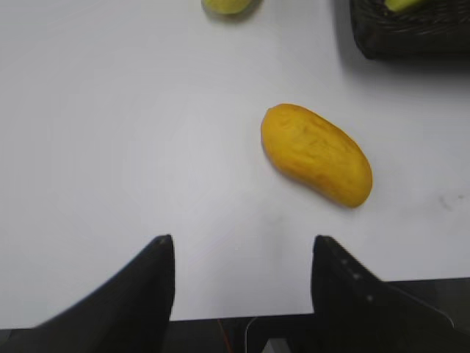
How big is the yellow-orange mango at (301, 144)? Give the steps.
Real span ~ 12.0 cm
Edges: (261, 122), (372, 184)
Span in the image = sqrt((372 - 261)**2 + (184 - 122)**2) = 127 px
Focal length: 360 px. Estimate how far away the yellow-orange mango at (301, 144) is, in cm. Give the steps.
Depth = focal length * real span / span in the image = 360 * 12.0 / 127 = 34.0 cm
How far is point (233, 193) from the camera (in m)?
0.373
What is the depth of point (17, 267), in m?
0.360
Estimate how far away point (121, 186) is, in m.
0.377
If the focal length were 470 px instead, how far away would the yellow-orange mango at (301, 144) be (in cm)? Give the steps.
Depth = focal length * real span / span in the image = 470 * 12.0 / 127 = 44.4 cm
